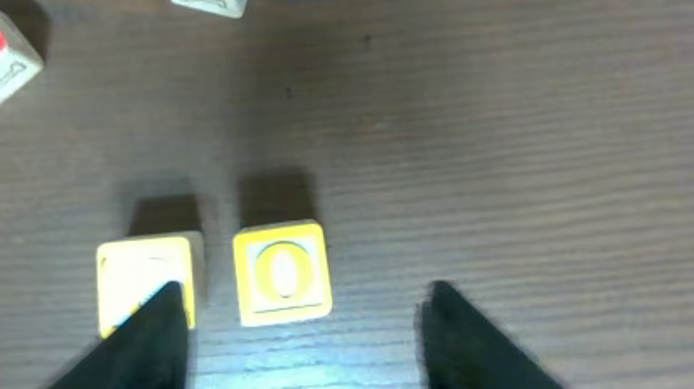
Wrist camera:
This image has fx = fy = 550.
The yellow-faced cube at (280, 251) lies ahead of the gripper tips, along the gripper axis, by 71 millimetres.
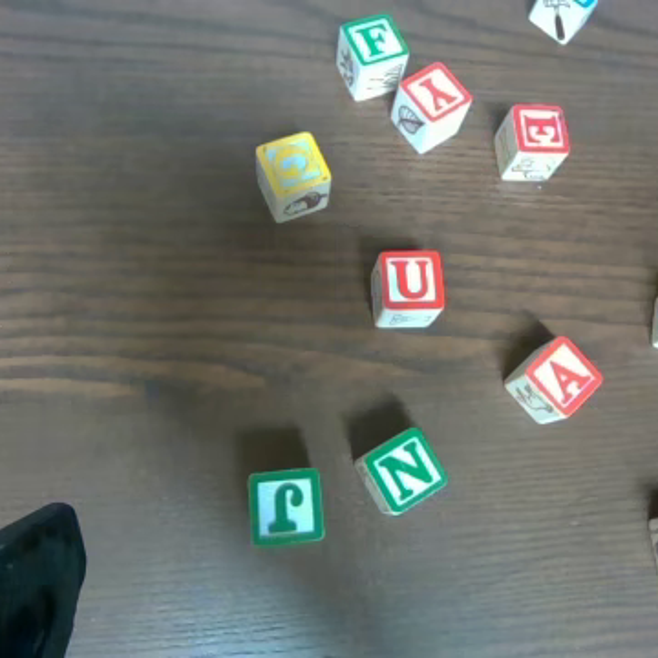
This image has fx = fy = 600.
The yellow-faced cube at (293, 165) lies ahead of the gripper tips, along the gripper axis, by 231 millimetres.
